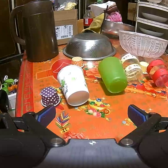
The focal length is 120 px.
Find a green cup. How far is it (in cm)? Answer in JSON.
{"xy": [113, 74], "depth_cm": 29.7}
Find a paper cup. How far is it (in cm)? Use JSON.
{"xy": [74, 84], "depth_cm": 25.9}
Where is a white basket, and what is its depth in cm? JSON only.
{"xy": [142, 43], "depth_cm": 42.5}
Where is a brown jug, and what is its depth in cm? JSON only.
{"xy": [38, 32], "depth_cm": 42.5}
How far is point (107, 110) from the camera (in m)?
0.274
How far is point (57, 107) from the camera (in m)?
0.277
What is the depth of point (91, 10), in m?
0.707
